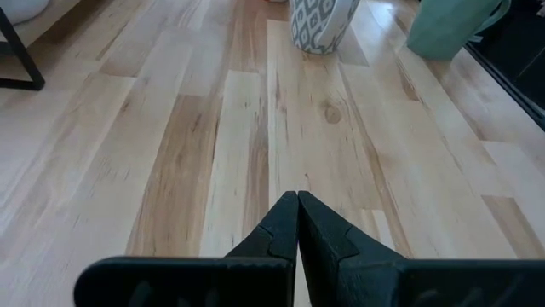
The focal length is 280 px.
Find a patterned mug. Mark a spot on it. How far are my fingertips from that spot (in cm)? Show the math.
Where the fingertips would meet: pixel (300, 204), depth: about 11.0 cm
Patterned mug: pixel (320, 16), depth: about 30.7 cm
Forward = object depth - fingertip depth = 30.7 - 11.0 = 19.7 cm
Right of the fingertips: about 4.2 cm
Down from the fingertips: about -17.5 cm
Total distance = sqrt(forward^2 + right^2 + down^2) = sqrt(19.7^2 + 4.2^2 + (-17.5)^2) = 26.7 cm
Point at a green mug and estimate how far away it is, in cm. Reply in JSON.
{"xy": [449, 20], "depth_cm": 34.7}
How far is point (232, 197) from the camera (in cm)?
19.9
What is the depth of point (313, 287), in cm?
7.9
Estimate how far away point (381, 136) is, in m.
0.265
